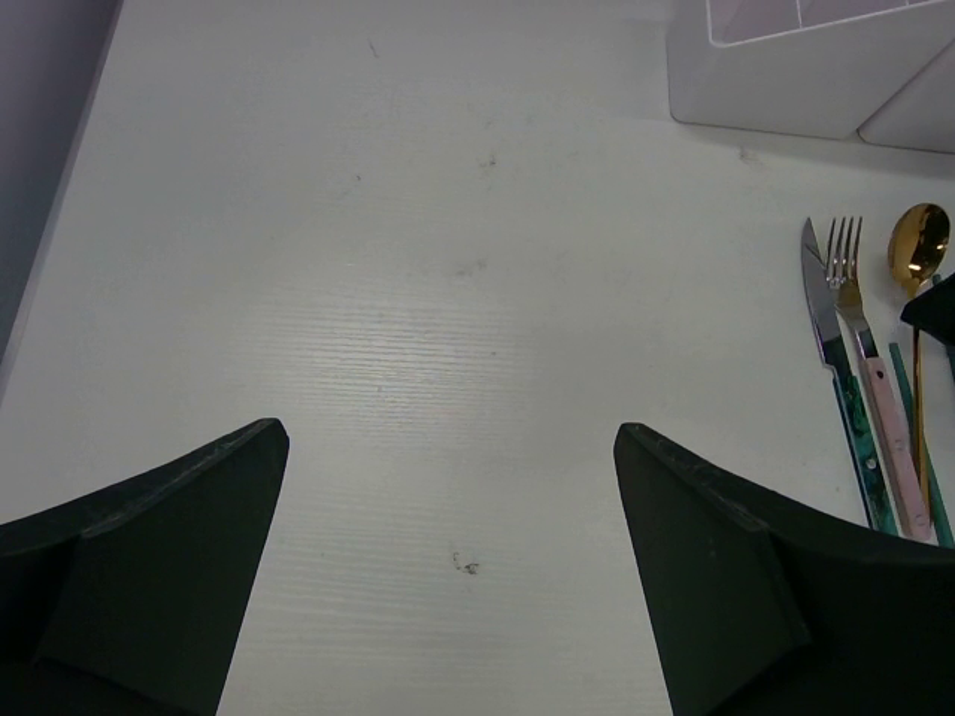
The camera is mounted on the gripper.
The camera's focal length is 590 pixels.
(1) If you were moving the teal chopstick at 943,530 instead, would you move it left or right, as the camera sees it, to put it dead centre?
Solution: left
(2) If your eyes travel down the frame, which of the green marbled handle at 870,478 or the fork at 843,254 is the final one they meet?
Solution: the green marbled handle
